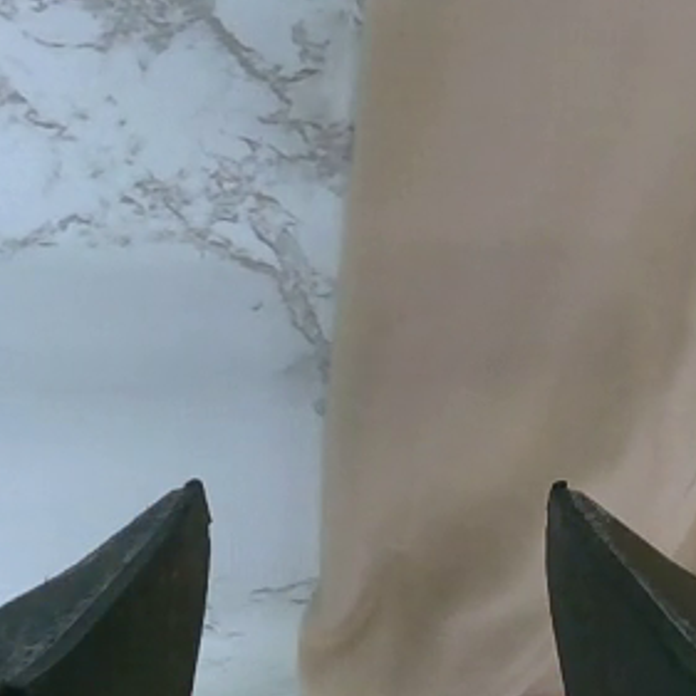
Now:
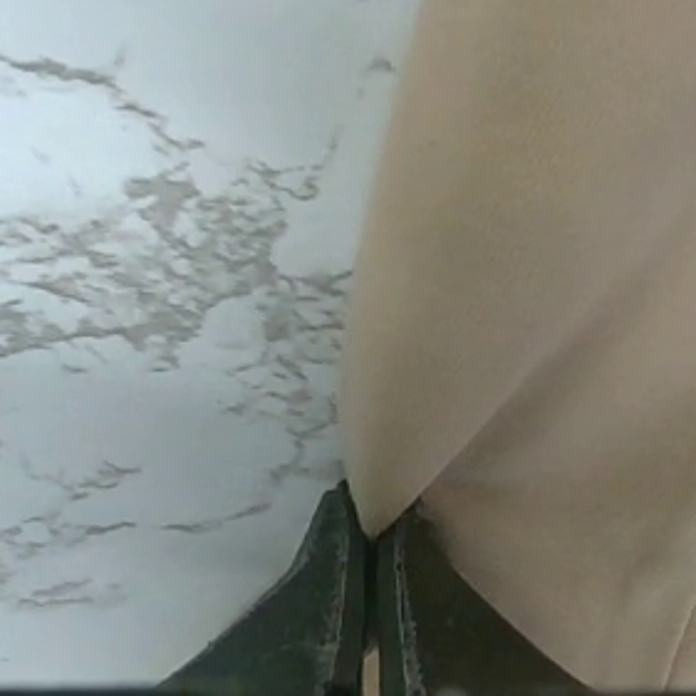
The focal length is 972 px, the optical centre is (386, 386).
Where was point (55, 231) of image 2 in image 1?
out of view
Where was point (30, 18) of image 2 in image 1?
out of view
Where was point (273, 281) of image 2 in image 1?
out of view
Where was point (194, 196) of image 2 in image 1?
out of view
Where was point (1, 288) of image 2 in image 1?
out of view
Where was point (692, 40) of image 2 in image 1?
out of view
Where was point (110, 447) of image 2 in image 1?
out of view
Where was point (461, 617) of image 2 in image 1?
on the gripper
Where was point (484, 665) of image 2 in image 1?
on the gripper
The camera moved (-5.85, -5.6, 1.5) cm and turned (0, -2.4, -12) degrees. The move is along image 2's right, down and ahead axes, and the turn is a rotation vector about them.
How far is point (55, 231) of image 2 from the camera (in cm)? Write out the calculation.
In image 1: out of view, so can't triangulate
Depth ≈ 12.1 cm
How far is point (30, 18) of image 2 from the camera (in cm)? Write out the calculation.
In image 1: out of view, so can't triangulate
Depth ≈ 10.5 cm
